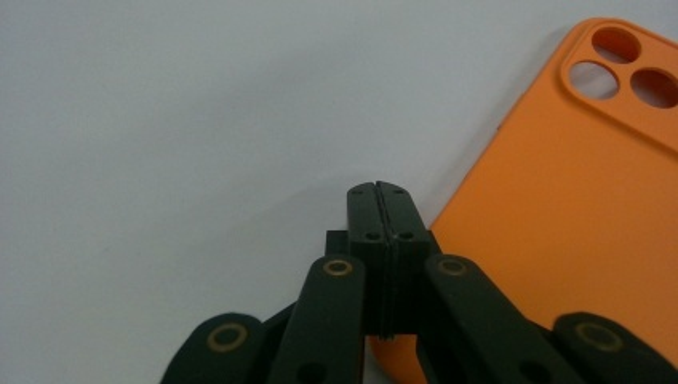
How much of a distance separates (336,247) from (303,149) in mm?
52

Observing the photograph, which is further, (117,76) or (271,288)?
(117,76)

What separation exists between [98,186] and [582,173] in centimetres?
16.1

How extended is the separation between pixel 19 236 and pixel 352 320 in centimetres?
13.0

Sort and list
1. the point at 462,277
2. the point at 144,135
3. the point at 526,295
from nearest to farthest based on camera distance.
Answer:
the point at 462,277, the point at 526,295, the point at 144,135

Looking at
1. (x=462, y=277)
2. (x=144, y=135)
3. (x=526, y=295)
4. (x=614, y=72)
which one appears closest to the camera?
(x=462, y=277)

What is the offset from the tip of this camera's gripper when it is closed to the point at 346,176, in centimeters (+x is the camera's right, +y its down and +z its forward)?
(-0.7, -1.3, 1.0)

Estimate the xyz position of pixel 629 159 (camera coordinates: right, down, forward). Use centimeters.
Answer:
(8.6, -1.0, 10.2)

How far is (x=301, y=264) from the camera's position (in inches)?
4.45

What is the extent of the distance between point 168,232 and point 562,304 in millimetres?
121

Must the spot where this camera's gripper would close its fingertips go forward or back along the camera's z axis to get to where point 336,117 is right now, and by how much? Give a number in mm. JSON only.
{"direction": "forward", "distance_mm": 19}

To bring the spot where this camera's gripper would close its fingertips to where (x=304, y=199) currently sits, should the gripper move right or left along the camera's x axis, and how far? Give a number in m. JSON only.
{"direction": "left", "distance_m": 0.022}

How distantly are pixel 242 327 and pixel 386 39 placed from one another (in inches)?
5.05

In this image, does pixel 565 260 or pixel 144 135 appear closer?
pixel 565 260

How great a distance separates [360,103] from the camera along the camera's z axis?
5.30 inches

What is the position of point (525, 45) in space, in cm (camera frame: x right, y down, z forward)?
(7.7, -6.0, 14.2)

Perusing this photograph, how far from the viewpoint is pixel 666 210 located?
9.7 centimetres

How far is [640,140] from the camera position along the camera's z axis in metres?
0.104

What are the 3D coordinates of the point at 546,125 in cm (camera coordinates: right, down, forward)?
(6.5, -2.1, 10.9)

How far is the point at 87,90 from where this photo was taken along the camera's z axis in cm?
14.1

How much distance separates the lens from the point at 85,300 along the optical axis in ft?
0.365

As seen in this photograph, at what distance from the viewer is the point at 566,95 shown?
11.1 cm

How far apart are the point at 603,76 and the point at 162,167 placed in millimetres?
162

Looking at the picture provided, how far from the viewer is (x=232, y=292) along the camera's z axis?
11.1 cm

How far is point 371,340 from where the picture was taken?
0.285 ft

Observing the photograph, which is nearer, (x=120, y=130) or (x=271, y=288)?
(x=271, y=288)

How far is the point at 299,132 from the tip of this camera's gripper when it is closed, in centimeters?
4.3
